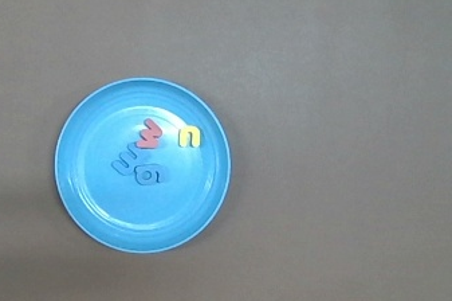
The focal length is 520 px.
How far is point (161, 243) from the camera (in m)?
0.597
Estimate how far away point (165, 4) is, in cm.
58.8
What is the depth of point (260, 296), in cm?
62.5
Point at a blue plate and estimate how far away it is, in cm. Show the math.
Location: (144, 160)
Endpoints: (55, 165), (230, 165)
Span in the image = 230 - 55 = 175 px
Physical span ~ 19.7 cm
Distance = focal length * physical span / span in the image = 520 * 19.7 / 175 = 58.5 cm
